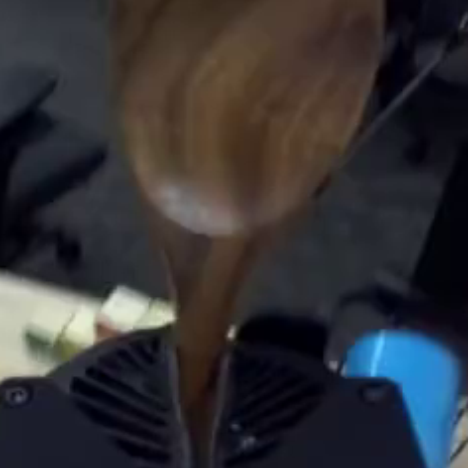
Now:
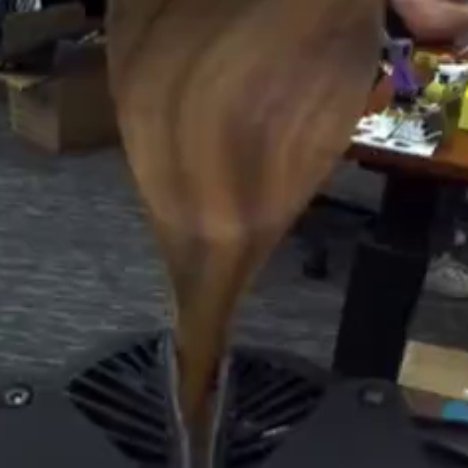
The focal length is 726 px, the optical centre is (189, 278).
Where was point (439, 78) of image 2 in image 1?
out of view
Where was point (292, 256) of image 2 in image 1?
[392, 142]
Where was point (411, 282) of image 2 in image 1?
out of view
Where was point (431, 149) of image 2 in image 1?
out of view
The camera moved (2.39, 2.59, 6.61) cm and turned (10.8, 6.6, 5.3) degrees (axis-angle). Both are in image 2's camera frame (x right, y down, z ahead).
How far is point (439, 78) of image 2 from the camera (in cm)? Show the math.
In image 1: out of view, so can't triangulate
Depth by eye ≈ 149.2 cm
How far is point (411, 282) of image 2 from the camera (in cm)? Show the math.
In image 1: out of view, so can't triangulate
Depth by eye ≈ 145.2 cm
